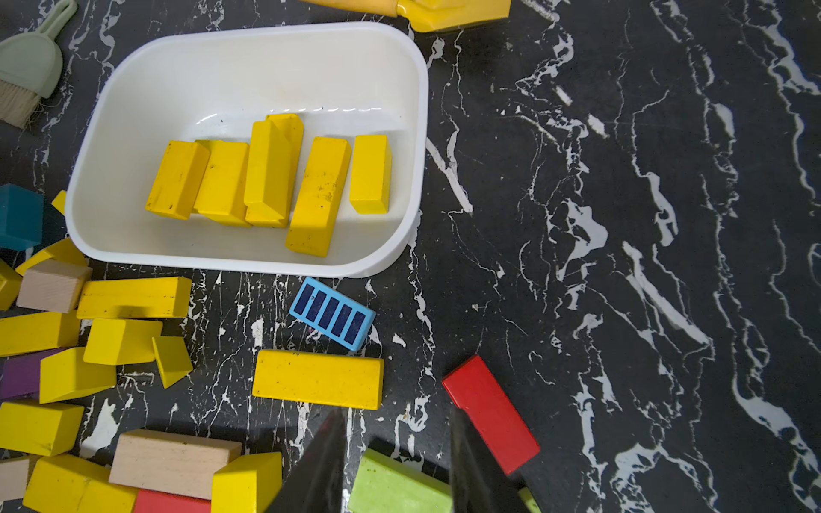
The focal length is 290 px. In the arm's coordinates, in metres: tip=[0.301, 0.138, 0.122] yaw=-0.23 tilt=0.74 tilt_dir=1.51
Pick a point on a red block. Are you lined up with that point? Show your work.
Red block: at (471, 385)
Spot straight below the gripper: (423, 382)
Gap right in the image ~ 0.032 m
Gap up in the image ~ 0.000 m
Image right, in the arm's axes = (cos(yaw), sin(yaw)) = (cos(-0.23), sin(-0.23)) = (0.974, -0.228)
Image up, in the arm's axes = (-sin(yaw), cos(yaw)) = (0.228, 0.974)
Move = gap right * image right + gap up * image up = 0.032 * (0.974, -0.228) + 0.000 * (0.228, 0.974) = (0.031, -0.007) m
Goal = tip + move = (0.301, 0.138) + (0.031, -0.007) = (0.332, 0.131) m
Length of the move = sqrt(0.031**2 + (-0.007)**2) = 0.032 m
Lined up (within 0.02 m)? 0.032 >= 0.02, so no
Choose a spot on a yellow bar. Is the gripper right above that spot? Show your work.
Yellow bar: at (332, 380)
Spot straight below the gripper: (423, 382)
Gap right in the image ~ -0.061 m
Gap up in the image ~ 0.001 m
Image right, in the arm's axes = (cos(yaw), sin(yaw)) = (cos(-0.23), sin(-0.23)) = (0.974, -0.228)
Image up, in the arm's axes = (-sin(yaw), cos(yaw)) = (0.228, 0.974)
Move = gap right * image right + gap up * image up = -0.061 * (0.974, -0.228) + 0.001 * (0.228, 0.974) = (-0.059, 0.015) m
Goal = tip + move = (0.301, 0.138) + (-0.059, 0.015) = (0.242, 0.153) m
Length of the move = sqrt((-0.059)**2 + 0.015**2) = 0.061 m
Lined up (within 0.02 m)? 0.061 >= 0.02, so no
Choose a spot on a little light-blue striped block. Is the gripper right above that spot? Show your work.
Little light-blue striped block: at (323, 308)
Spot straight below the gripper: (423, 382)
Gap right in the image ~ -0.070 m
Gap up in the image ~ 0.045 m
Image right, in the arm's axes = (cos(yaw), sin(yaw)) = (cos(-0.23), sin(-0.23)) = (0.974, -0.228)
Image up, in the arm's axes = (-sin(yaw), cos(yaw)) = (0.228, 0.974)
Move = gap right * image right + gap up * image up = -0.070 * (0.974, -0.228) + 0.045 * (0.228, 0.974) = (-0.058, 0.060) m
Goal = tip + move = (0.301, 0.138) + (-0.058, 0.060) = (0.243, 0.198) m
Length of the move = sqrt((-0.058)**2 + 0.060**2) = 0.083 m
Lined up (within 0.02 m)? 0.083 >= 0.02, so no
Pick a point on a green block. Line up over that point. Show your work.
Green block: at (394, 488)
Spot straight below the gripper: (423, 382)
Gap right in the image ~ -0.017 m
Gap up in the image ~ -0.056 m
Image right, in the arm's axes = (cos(yaw), sin(yaw)) = (cos(-0.23), sin(-0.23)) = (0.974, -0.228)
Image up, in the arm's axes = (-sin(yaw), cos(yaw)) = (0.228, 0.974)
Move = gap right * image right + gap up * image up = -0.017 * (0.974, -0.228) + (-0.056) * (0.228, 0.974) = (-0.029, -0.051) m
Goal = tip + move = (0.301, 0.138) + (-0.029, -0.051) = (0.272, 0.087) m
Length of the move = sqrt((-0.029)**2 + (-0.051)**2) = 0.059 m
Lined up before the move (within 0.02 m)? 0.059 >= 0.02, so no
